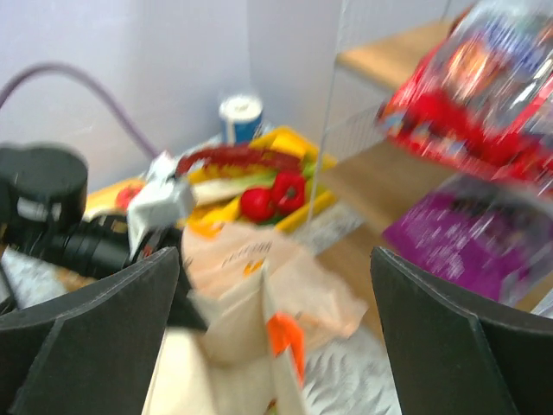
Please tell me the depth of the spot at (216, 188) as seen from the camera. Give it in cm. Roughly is fine.
Answer: 72 cm
Can you tell if the spot at (197, 303) is more than 80 cm away from the camera?
Answer: Nope
How much more distant from the viewpoint is the spot at (109, 107) than the spot at (414, 385) in cm? Roughly is fine.
Answer: 63 cm
